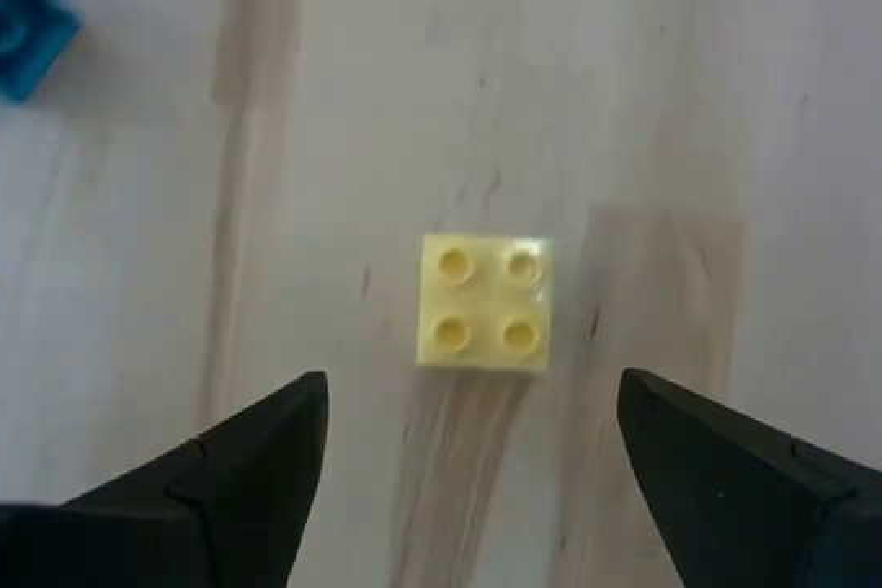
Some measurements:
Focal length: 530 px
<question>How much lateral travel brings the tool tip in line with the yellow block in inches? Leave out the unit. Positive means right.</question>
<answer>+0.1</answer>
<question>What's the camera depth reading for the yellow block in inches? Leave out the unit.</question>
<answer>5.0</answer>
